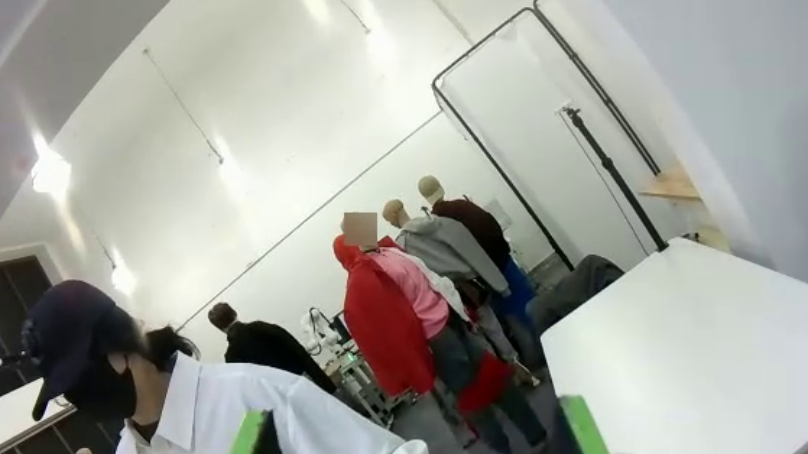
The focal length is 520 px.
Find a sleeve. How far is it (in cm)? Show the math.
Position in the image: (456, 234)
Opposite edges: (441, 220), (508, 288)
Size in the image = sqrt((508 - 441)**2 + (288 - 220)**2) = 95 px
Actual size ~ 63.4 cm
Depth = focal length * actual size / size in the image = 520 * 63.4 / 95 = 347.0 cm
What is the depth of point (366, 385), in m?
5.076
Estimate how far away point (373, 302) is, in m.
2.430
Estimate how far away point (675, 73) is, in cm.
113.1
